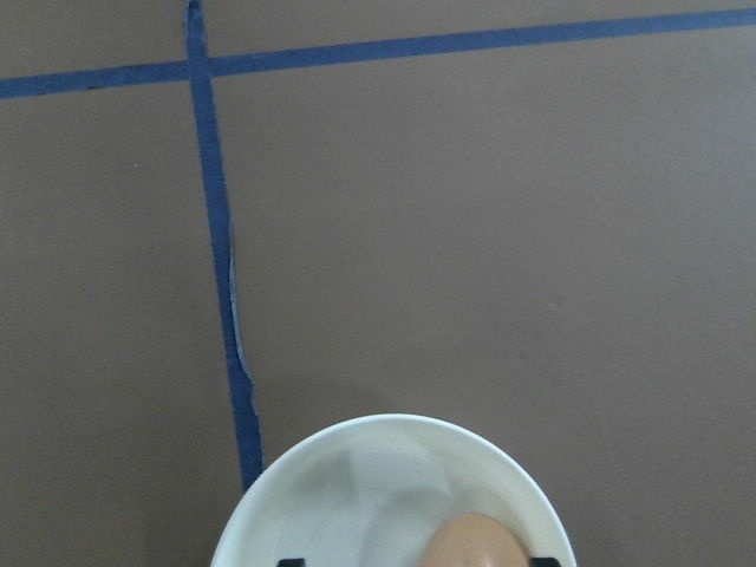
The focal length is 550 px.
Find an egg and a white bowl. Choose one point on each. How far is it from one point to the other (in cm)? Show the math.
Egg: pixel (470, 540), depth ≈ 20.7 cm
White bowl: pixel (358, 496), depth ≈ 21.8 cm
Offset across the image ≈ 4.5 cm
Depth offset = 21.8 - 20.7 = 1.1 cm
Straight-line distance = √(offset across the image² + depth offset²) = √(4.5² + 1.1²) = 4.6 cm
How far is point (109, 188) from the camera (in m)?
0.239
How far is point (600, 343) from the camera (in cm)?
24.9
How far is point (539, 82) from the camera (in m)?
0.272
